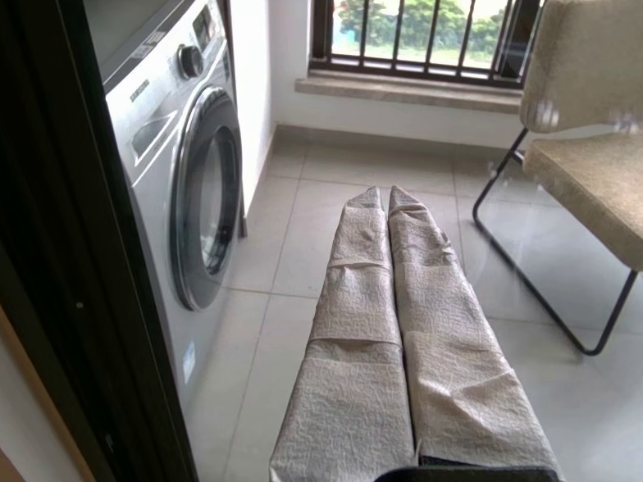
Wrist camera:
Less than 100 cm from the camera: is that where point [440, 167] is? no
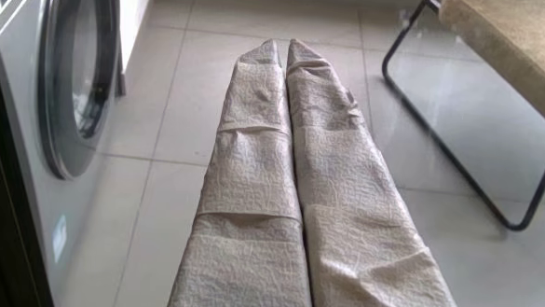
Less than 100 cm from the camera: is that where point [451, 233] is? no
